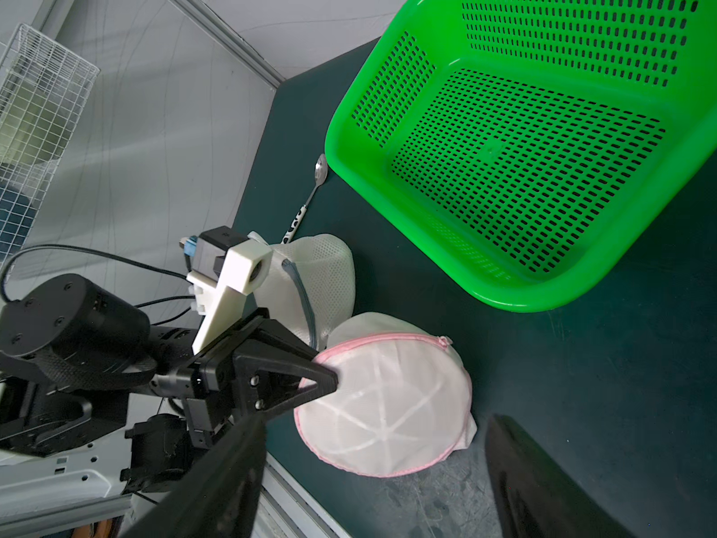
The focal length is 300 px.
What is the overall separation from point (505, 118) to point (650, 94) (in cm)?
13.4

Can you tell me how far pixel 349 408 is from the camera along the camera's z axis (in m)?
0.24

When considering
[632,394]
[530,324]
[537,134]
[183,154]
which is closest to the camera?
[632,394]

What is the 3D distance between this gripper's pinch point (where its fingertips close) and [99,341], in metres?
0.21

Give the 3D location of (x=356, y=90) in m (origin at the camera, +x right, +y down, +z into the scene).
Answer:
(-0.002, -0.233, 0.416)

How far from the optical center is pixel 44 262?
0.57 metres

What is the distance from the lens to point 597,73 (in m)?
0.29

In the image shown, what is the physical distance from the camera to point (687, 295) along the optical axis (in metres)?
0.23

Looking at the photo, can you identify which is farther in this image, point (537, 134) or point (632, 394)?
point (537, 134)

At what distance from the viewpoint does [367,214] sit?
0.48 m

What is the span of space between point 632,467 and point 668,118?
0.935 feet

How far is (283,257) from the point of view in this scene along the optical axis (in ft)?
1.29

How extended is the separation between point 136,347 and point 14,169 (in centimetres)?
46.3

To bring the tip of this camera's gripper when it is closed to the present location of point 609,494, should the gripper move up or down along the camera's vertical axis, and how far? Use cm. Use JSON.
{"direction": "down", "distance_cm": 11.5}

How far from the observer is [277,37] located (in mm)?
687

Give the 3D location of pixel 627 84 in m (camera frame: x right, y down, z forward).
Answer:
(0.263, -0.168, 0.278)

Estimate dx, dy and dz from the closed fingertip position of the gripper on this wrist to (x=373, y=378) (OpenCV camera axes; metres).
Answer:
(0.007, 0.030, 0.139)

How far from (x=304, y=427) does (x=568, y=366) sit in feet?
0.78

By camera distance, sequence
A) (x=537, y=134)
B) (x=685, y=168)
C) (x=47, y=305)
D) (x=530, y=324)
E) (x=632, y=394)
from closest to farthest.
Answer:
(x=685, y=168) < (x=47, y=305) < (x=632, y=394) < (x=530, y=324) < (x=537, y=134)

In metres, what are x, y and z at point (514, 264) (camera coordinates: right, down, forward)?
(0.165, -0.005, 0.312)

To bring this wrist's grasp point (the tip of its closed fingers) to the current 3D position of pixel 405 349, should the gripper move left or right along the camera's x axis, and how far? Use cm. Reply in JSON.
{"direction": "right", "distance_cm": 3.3}

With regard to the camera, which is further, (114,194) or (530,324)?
(114,194)

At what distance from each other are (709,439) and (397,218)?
0.922 feet

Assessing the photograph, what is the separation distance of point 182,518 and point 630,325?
322 millimetres

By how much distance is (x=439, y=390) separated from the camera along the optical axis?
0.25 meters

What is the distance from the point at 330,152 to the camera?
1.343 feet
